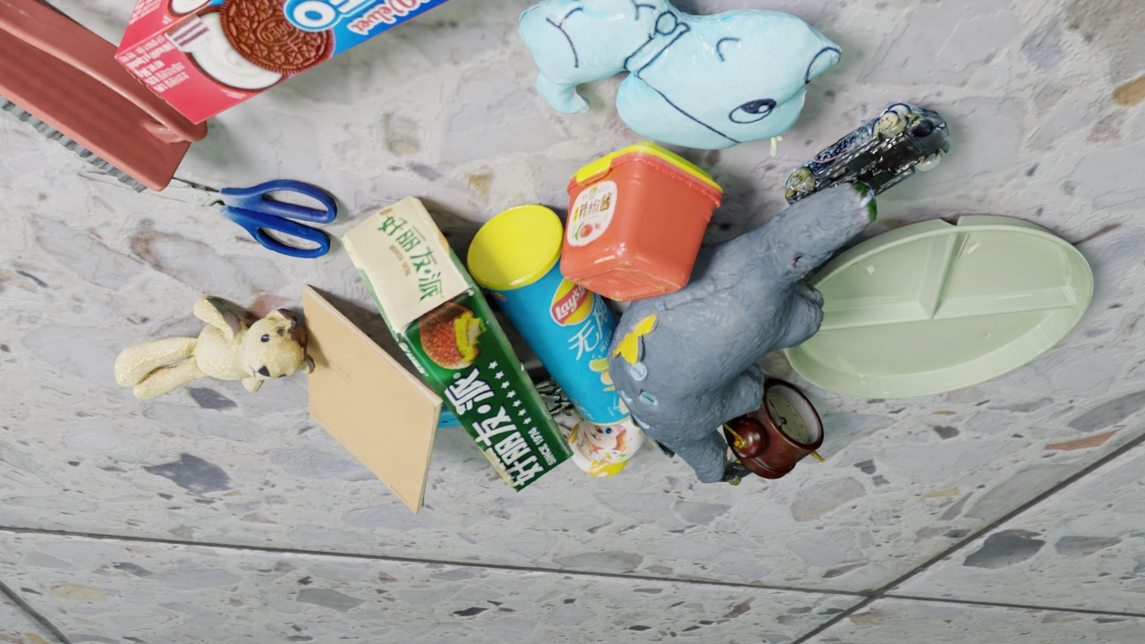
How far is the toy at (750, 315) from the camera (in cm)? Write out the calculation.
Edges: (862, 184), (687, 463)
Actual size across the view ≈ 23.7 cm
Size in the image = sqrt((862 - 687)^2 + (463 - 184)^2) = 329 px
Focal length ≈ 820 px
Depth = focal length * actual size / size in the image = 820 * 23.7 / 329 = 59.1 cm
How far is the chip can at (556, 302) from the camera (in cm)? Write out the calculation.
Edges: (498, 213), (614, 423)
Actual size across the view ≈ 18.6 cm
Size in the image = sqrt((614 - 498)^2 + (423 - 213)^2) = 240 px
Depth = focal length * actual size / size in the image = 820 * 18.6 / 240 = 63.6 cm
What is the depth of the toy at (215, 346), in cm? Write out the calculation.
Edges: (114, 371), (312, 359)
Actual size across the view ≈ 16.4 cm
Size in the image = sqrt((312 - 114)^2 + (371 - 359)^2) = 198 px
Depth = focal length * actual size / size in the image = 820 * 16.4 / 198 = 67.9 cm
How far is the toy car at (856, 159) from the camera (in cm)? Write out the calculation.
Edges: (785, 199), (944, 119)
Actual size across the view ≈ 11.3 cm
Size in the image = sqrt((944 - 785)^2 + (199 - 119)^2) = 178 px
Depth = focal length * actual size / size in the image = 820 * 11.3 / 178 = 52.1 cm
